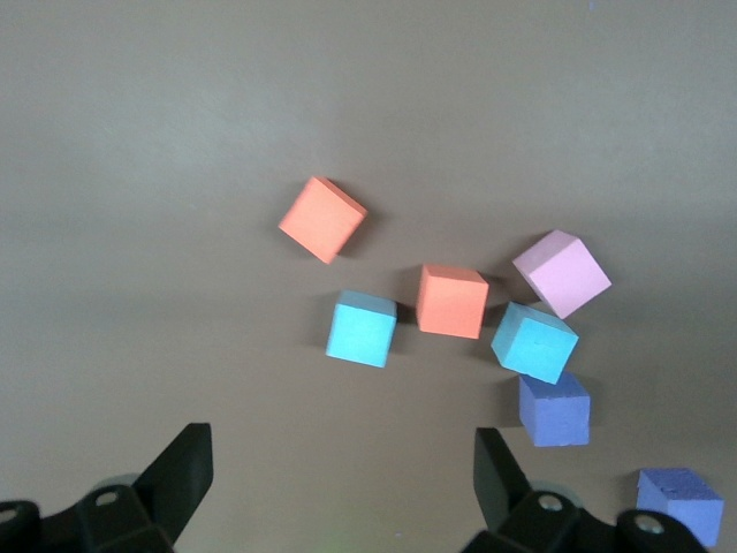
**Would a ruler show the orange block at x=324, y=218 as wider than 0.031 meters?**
yes

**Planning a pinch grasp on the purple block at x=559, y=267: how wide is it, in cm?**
approximately 6.3 centimeters

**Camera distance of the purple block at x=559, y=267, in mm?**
approximately 438 millimeters

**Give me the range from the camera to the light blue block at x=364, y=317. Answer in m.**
approximately 0.462 meters

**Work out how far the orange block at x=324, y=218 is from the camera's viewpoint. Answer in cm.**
approximately 43.9 centimeters

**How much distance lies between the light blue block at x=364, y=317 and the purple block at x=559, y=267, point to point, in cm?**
approximately 20.0 centimeters

